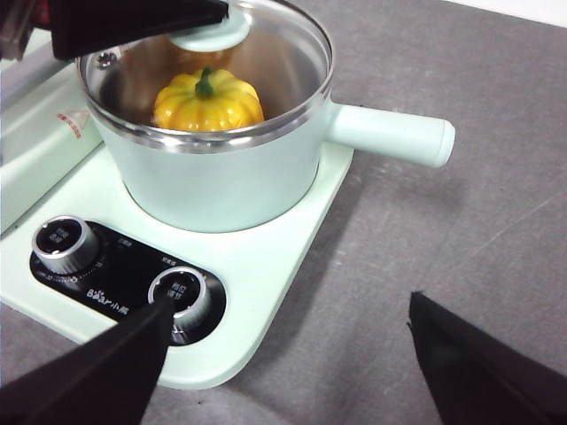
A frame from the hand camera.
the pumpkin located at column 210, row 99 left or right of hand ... Left.
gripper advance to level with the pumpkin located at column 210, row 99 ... 19 cm.
